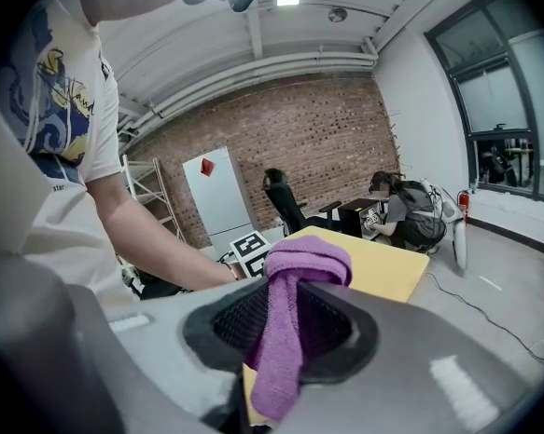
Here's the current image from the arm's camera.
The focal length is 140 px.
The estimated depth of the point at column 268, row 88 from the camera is 156.2cm.
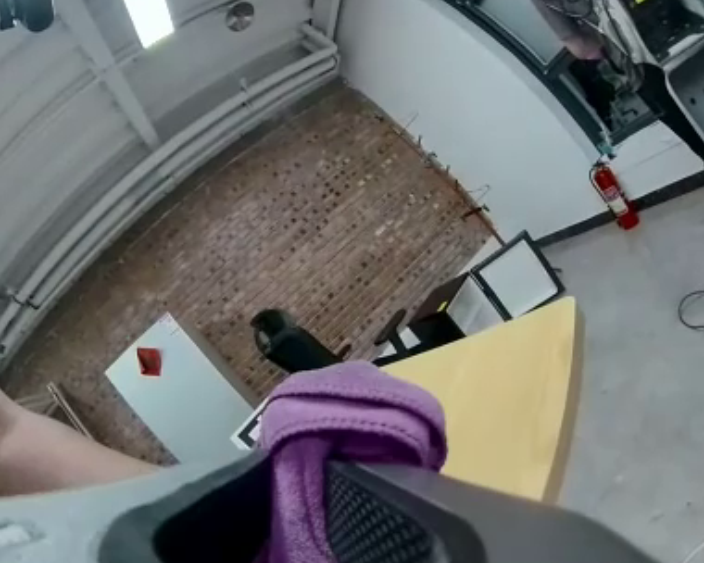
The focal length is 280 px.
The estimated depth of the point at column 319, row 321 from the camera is 203.6cm.
